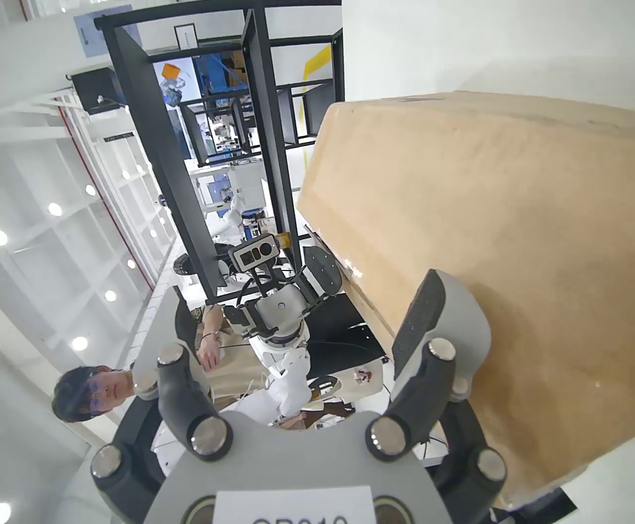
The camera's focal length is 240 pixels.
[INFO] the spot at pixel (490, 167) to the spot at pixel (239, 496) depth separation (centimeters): 5
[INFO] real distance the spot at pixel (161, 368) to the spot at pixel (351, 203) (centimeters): 17
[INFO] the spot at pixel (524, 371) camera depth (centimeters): 9
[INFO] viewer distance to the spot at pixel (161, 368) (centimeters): 7
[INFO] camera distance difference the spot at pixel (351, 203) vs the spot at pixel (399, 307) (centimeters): 6
